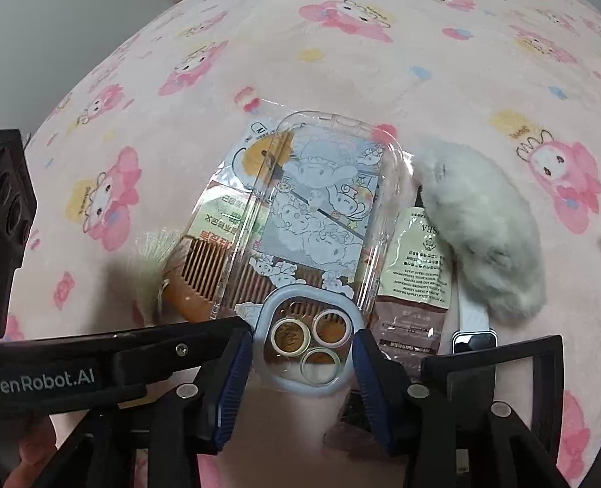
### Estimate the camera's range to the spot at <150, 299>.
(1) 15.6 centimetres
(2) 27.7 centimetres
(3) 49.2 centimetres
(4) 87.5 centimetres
1

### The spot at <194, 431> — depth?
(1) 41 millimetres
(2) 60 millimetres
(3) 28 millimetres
2

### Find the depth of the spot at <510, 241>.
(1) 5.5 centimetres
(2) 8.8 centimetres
2

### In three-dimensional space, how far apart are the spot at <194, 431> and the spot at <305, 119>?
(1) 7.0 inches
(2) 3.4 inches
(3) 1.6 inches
1

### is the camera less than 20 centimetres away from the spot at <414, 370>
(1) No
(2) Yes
2

